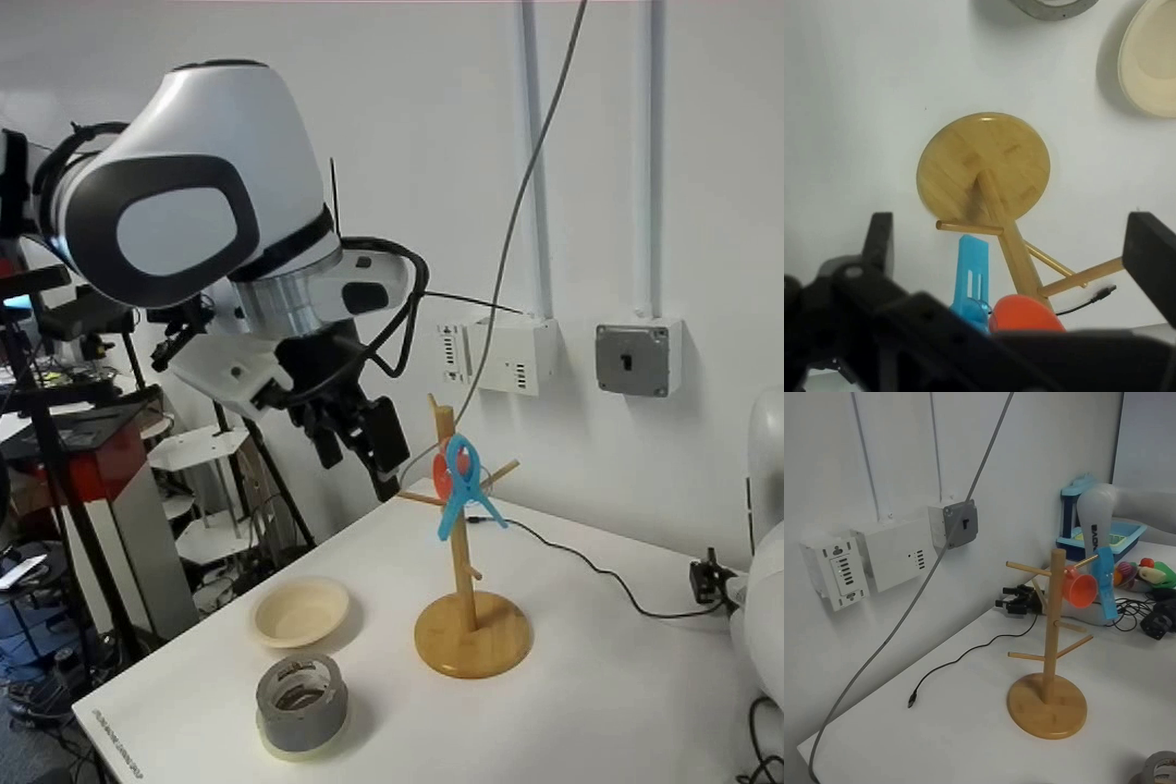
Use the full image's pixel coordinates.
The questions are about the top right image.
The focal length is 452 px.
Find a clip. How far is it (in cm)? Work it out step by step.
Position in the image: (972, 275)
Edge pixels: (956, 281), (988, 285)
Apparent size = √((988 - 956)² + (285 - 281)²) = 32 px
Actual size ≈ 2.2 cm
Depth = focal length · actual size / apparent size = 452 · 2.2 / 32 = 31.1 cm
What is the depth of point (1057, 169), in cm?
58.2
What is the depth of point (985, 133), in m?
0.536
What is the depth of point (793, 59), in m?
0.484
